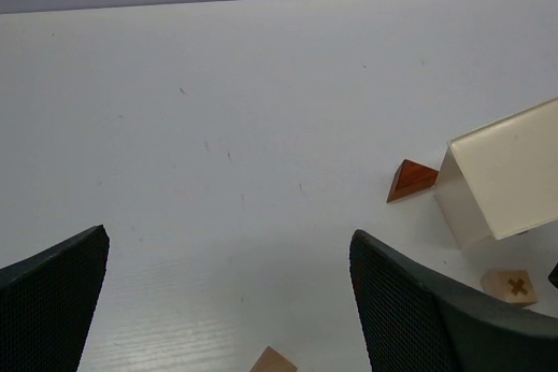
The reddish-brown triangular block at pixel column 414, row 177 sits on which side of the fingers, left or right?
right

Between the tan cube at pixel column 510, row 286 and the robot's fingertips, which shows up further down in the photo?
the tan cube at pixel column 510, row 286

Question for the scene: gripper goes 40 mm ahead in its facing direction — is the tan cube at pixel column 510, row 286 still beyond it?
yes

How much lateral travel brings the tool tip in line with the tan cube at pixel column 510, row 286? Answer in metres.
right 0.251 m

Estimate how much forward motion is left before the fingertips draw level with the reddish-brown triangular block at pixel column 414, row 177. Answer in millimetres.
approx. 203 mm

